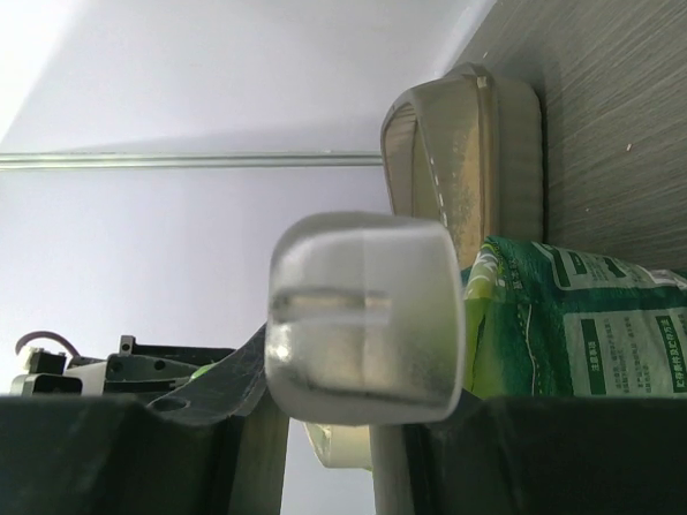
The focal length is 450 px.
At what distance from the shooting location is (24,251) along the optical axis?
101.0 centimetres

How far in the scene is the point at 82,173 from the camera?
3.393ft

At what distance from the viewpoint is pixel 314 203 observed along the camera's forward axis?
1098 mm

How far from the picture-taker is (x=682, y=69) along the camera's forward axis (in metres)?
0.276

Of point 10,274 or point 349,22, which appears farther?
point 10,274

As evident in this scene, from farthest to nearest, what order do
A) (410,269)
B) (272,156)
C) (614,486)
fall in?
(272,156) → (410,269) → (614,486)

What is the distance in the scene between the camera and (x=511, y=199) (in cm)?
40.5

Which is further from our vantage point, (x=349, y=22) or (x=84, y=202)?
(x=84, y=202)

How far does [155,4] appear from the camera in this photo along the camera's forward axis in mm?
549

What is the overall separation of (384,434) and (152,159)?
109.5 cm

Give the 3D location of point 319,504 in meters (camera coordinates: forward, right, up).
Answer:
(1.035, -0.055, -0.574)

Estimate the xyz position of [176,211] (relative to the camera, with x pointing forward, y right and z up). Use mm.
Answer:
(1054, -391, 108)

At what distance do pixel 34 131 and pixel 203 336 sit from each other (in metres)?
0.551

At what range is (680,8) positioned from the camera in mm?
277

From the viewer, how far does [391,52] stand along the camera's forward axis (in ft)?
2.230

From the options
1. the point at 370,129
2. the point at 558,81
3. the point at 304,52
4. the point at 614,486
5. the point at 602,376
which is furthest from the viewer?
the point at 370,129

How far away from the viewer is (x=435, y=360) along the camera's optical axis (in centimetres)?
7.0

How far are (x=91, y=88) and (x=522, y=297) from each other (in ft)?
2.558

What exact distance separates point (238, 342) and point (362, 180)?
1.615ft

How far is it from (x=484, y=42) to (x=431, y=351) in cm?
57.3

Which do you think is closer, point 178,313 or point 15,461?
point 15,461

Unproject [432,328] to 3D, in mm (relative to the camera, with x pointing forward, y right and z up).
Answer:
(71, 14, -11)

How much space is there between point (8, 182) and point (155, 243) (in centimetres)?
35.9
